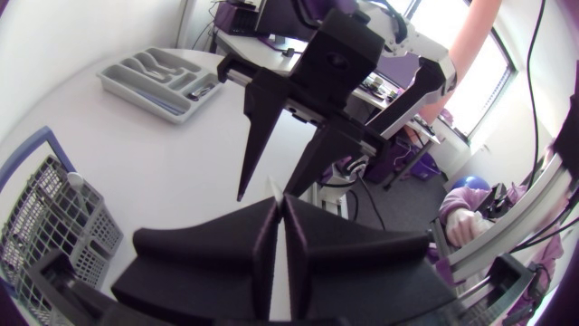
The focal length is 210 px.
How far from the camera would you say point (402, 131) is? 160 centimeters, roughly.
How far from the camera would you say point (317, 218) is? 7 centimeters, roughly.
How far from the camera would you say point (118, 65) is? 46 centimeters, roughly.
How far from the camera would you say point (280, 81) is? 15 centimeters, roughly.
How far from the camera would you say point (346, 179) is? 41 centimeters, roughly.
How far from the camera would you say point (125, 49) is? 67 centimeters, roughly.
